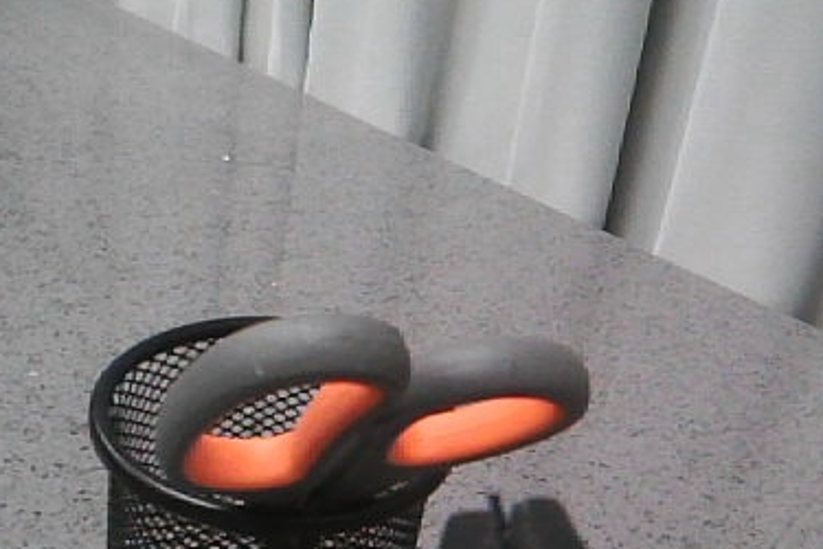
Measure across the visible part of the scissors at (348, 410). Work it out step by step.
Actual span ≈ 7.5 cm
Edge pixels: (161, 410), (582, 410)
Apparent span = 582 − 161 = 421 px
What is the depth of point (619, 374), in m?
0.523
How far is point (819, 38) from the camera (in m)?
0.580
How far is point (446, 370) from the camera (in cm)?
18.7
